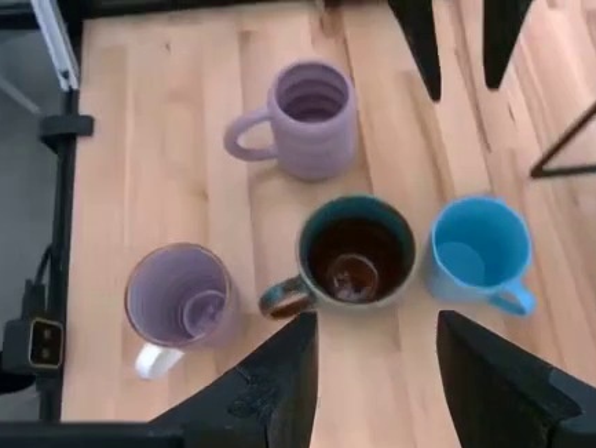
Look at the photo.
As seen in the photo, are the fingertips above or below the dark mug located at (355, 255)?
The fingertips appear below the dark mug located at (355, 255) in the photo.
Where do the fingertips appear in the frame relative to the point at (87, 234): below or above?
The fingertips appear below the point at (87, 234) in the frame.
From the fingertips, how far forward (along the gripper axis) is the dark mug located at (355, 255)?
335 millimeters more.
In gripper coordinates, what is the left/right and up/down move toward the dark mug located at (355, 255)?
Shift 5 millimeters to the right and 112 millimeters down.
